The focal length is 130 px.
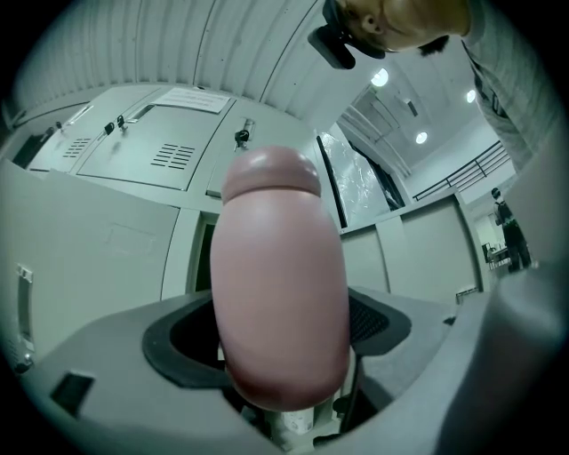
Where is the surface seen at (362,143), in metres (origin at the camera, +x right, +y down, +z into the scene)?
(2.380, -2.525, 3.378)

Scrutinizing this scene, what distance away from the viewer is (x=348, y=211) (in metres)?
0.40

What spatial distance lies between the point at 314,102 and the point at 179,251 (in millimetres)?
1605

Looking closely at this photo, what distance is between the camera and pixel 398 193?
163.25 inches

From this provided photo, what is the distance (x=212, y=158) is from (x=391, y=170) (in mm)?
6208

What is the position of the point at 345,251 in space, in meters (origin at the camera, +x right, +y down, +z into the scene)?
(0.122, 0.052, 0.253)

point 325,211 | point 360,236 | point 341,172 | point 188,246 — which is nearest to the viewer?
point 325,211

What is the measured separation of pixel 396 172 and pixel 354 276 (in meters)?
6.28

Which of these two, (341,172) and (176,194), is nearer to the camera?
(176,194)

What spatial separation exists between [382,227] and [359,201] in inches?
12.04

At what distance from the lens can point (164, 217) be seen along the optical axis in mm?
148

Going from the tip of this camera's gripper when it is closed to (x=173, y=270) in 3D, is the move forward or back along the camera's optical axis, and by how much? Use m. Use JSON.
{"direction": "forward", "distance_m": 0.025}

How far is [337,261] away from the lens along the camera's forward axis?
0.214 feet

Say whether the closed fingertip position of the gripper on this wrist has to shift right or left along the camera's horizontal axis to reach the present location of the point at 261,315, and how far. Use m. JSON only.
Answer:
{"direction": "left", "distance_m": 0.018}

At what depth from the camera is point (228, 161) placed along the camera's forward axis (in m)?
0.23

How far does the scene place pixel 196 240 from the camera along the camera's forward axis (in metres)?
0.17

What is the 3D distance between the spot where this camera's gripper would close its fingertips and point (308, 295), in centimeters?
6.1

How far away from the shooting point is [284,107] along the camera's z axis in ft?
3.80

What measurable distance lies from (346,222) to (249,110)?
465 millimetres

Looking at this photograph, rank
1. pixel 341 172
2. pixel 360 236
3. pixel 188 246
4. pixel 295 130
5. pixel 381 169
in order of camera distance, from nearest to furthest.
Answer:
pixel 188 246 → pixel 360 236 → pixel 295 130 → pixel 341 172 → pixel 381 169

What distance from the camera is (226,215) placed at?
0.220 ft

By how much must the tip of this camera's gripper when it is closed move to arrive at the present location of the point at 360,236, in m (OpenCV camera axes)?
(0.137, -0.033, 0.124)

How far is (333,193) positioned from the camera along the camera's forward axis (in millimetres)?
422

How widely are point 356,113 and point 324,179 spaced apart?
13.738 feet

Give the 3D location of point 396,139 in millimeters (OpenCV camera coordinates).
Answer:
(3860, -2956, 3310)

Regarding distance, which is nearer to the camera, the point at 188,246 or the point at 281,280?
the point at 281,280

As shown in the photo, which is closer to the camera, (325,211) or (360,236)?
(325,211)
